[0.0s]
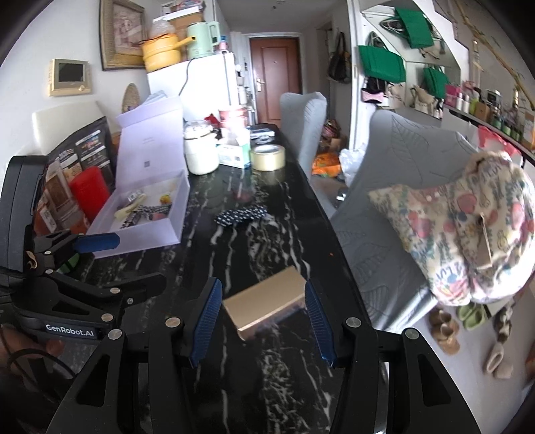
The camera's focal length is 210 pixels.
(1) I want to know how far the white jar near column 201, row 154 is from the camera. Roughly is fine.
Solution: Approximately 54cm.
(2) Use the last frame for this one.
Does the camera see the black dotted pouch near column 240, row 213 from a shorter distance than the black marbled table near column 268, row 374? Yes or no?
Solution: no
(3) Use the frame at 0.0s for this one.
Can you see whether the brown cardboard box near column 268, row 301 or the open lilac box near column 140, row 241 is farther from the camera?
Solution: Probably the open lilac box.
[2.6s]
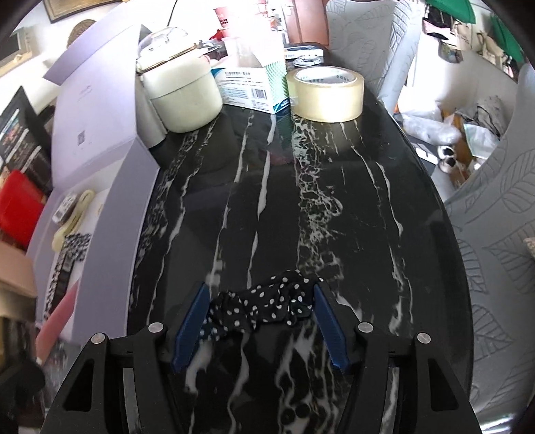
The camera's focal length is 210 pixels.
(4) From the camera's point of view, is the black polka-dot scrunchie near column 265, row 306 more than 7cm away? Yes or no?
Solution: yes
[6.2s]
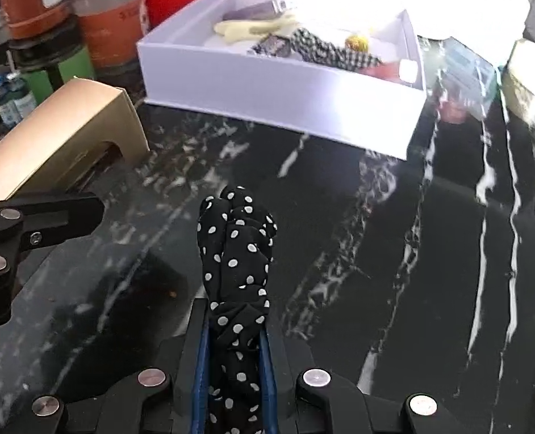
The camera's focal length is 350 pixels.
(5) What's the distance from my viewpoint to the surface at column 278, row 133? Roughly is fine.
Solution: 26cm.
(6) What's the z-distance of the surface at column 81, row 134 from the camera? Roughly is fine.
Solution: 11cm from the camera.
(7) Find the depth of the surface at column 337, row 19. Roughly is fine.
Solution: Its depth is about 38cm.
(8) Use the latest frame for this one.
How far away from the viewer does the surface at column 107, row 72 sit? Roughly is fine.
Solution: It's roughly 31cm from the lens.
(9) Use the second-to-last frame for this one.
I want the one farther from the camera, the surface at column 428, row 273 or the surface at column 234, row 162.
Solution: It would be the surface at column 234, row 162.
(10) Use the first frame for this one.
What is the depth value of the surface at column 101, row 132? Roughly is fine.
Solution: About 41cm.
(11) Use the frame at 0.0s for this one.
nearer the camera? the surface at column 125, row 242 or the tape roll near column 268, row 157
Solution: Looks like the surface at column 125, row 242.
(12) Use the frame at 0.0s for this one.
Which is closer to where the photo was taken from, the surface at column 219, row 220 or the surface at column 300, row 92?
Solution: The closer one is the surface at column 219, row 220.
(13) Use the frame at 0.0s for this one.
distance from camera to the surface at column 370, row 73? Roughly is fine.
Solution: About 120cm.
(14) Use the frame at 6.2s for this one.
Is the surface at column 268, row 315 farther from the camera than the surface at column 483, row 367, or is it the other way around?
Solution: The surface at column 483, row 367 is more distant.
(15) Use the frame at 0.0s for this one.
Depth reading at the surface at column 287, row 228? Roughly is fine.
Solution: 38cm.
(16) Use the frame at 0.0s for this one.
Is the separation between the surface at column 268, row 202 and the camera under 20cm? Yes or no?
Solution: no
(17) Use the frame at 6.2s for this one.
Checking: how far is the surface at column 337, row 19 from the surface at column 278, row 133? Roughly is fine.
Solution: About 23cm apart.
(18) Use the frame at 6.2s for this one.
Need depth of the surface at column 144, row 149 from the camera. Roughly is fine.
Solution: Around 15cm.
